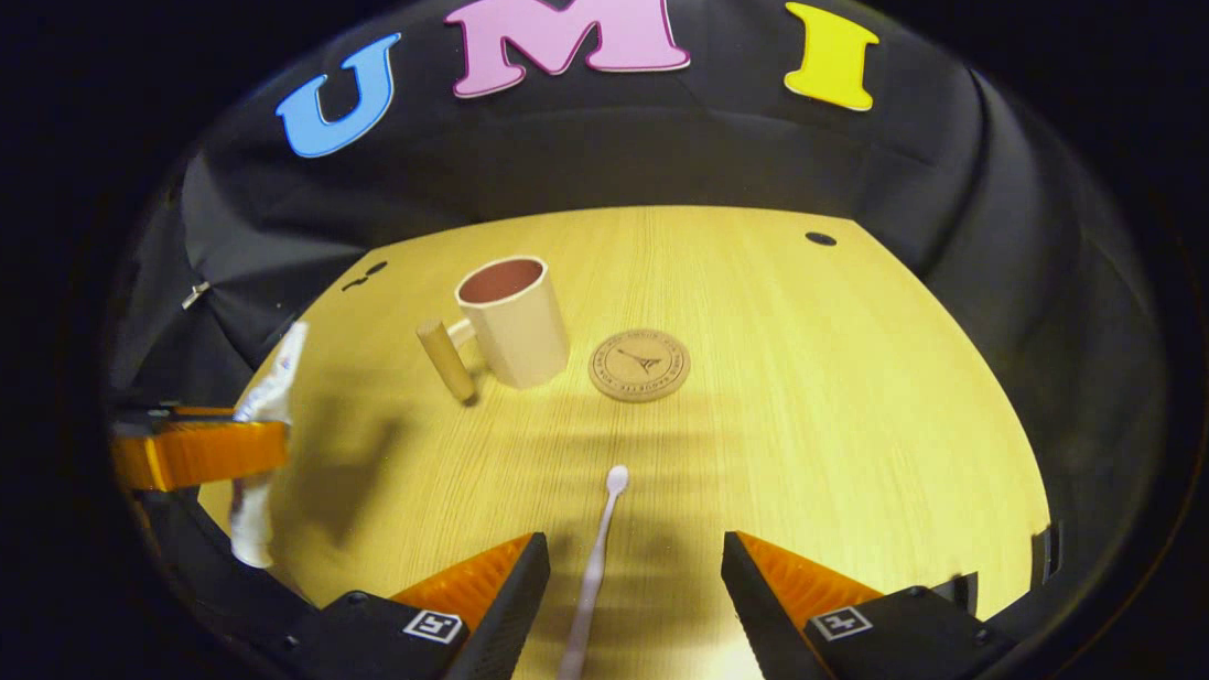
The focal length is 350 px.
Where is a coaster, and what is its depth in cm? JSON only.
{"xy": [641, 363], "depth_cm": 32.0}
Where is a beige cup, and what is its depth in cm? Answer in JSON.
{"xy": [524, 337], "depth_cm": 27.7}
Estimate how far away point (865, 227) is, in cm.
54.3
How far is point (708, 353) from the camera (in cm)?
32.2
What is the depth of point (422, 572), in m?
0.196
